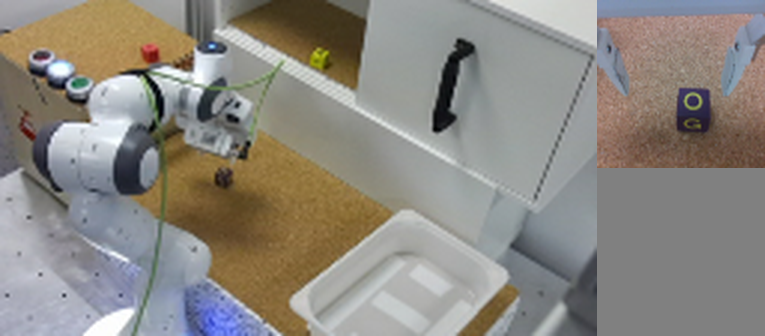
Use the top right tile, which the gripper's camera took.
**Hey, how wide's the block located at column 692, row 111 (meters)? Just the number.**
0.033

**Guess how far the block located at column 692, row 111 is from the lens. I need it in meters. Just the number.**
0.216

